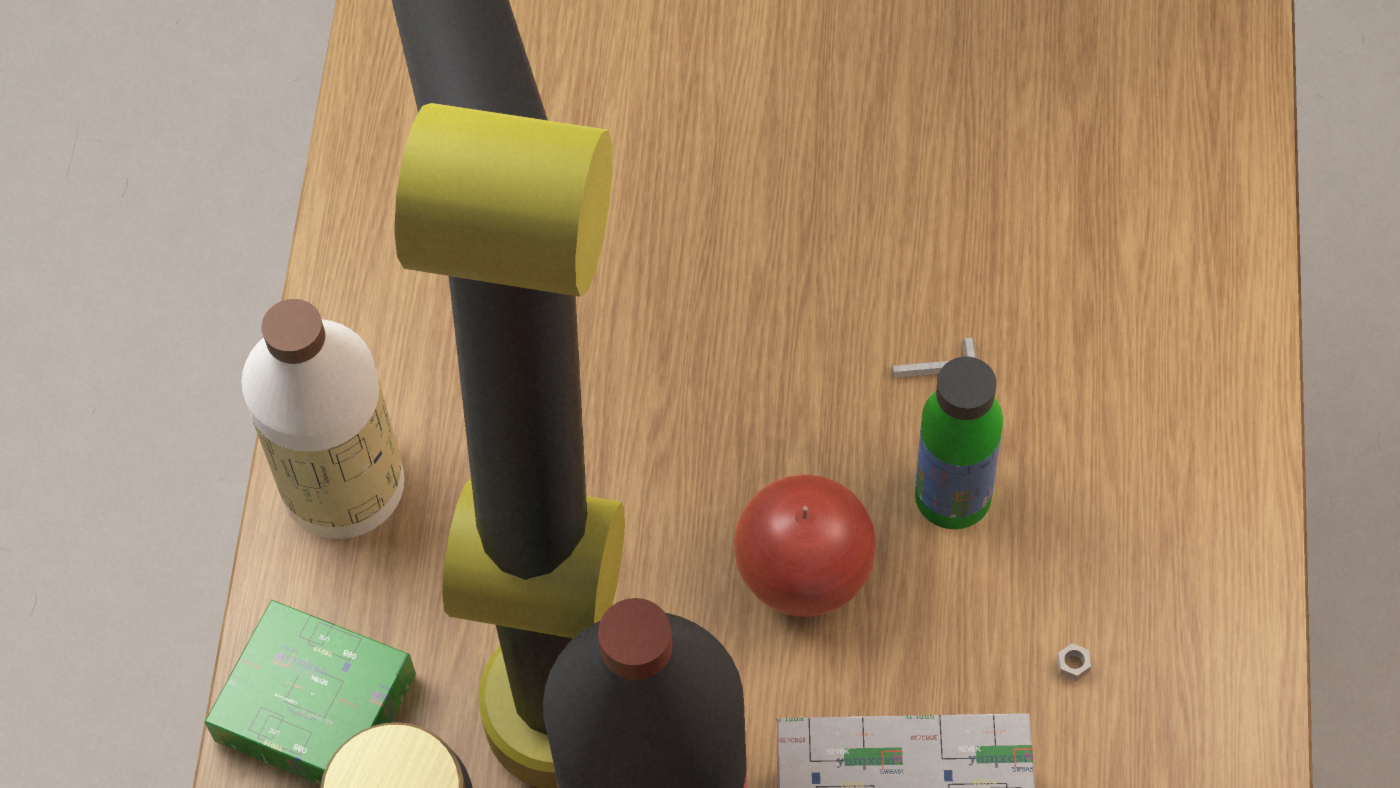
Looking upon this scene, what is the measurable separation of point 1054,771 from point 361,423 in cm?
40.2

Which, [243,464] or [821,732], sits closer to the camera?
[821,732]

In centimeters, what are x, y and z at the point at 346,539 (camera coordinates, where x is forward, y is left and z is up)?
(148.4, 19.4, -8.0)

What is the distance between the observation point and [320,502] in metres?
1.45

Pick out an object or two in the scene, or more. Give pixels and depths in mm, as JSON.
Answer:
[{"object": "bottle", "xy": [645, 705], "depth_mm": 1135}]

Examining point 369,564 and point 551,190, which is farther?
point 369,564

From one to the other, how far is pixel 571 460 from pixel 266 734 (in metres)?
0.32

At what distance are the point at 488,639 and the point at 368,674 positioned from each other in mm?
73

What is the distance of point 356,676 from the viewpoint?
4.638 ft

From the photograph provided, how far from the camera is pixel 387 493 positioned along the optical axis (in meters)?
1.47

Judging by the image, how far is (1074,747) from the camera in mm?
1415

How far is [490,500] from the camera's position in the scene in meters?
1.19

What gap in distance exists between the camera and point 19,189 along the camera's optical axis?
2.37 m

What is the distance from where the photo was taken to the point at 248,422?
88.86 inches

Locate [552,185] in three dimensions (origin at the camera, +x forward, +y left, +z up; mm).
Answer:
(1024, 56, 79)

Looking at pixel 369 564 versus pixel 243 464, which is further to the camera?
pixel 243 464

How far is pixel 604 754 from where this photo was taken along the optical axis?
3.786ft

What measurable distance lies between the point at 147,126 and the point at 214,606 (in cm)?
47.6
